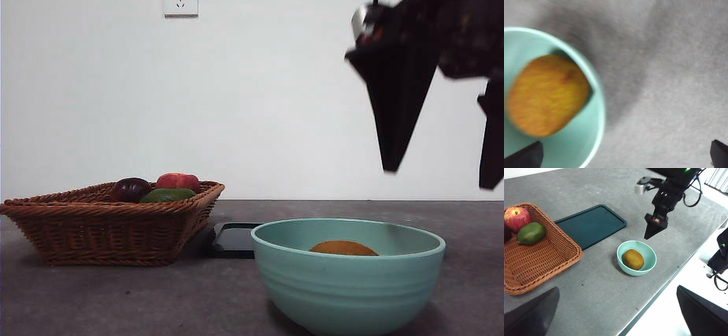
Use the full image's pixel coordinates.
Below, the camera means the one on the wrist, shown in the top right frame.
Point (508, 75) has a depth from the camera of 0.206 metres.
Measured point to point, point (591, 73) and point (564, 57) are 0.042 metres apart.
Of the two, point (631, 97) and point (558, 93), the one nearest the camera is point (558, 93).
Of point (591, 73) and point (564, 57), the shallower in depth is point (591, 73).
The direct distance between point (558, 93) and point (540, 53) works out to 0.045 metres.
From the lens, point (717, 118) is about 0.197 metres away.
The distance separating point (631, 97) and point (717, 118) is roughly 0.078 metres.
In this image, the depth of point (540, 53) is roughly 0.198 metres.
